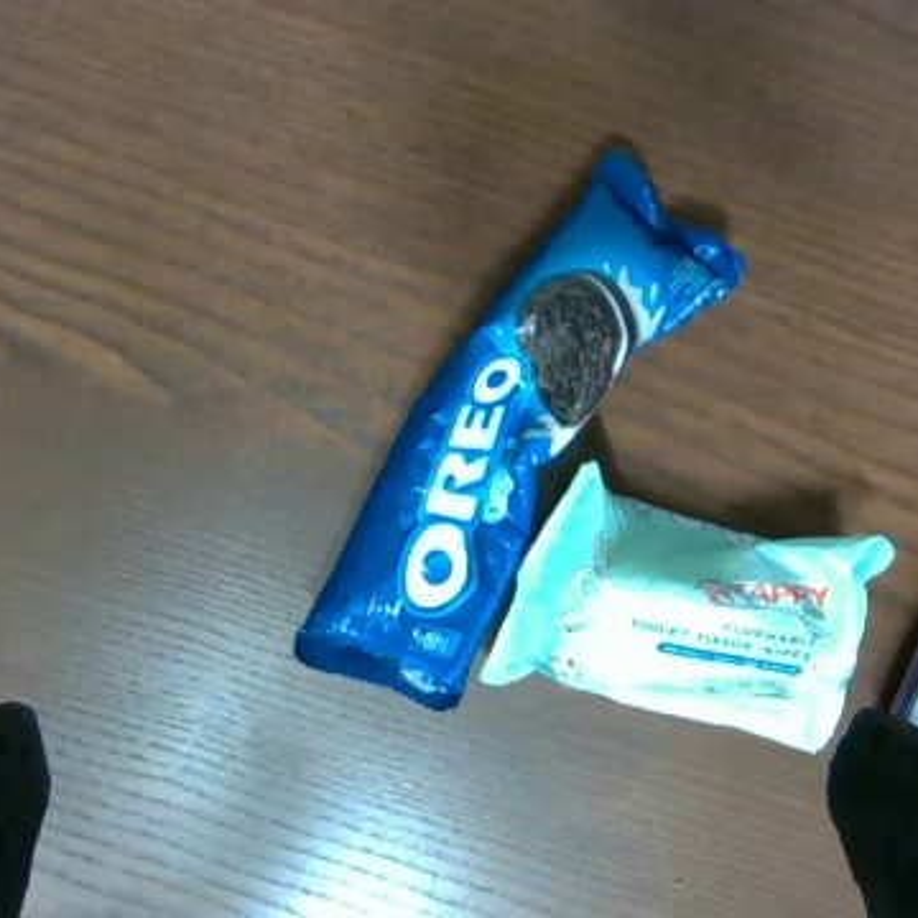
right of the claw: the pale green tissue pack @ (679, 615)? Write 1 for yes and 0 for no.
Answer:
1
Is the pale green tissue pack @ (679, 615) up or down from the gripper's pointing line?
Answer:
down
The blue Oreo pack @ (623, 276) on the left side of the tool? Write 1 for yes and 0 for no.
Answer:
0
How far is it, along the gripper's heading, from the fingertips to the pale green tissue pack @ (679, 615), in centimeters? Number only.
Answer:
14.3
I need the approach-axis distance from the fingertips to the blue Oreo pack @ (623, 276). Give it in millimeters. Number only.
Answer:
190
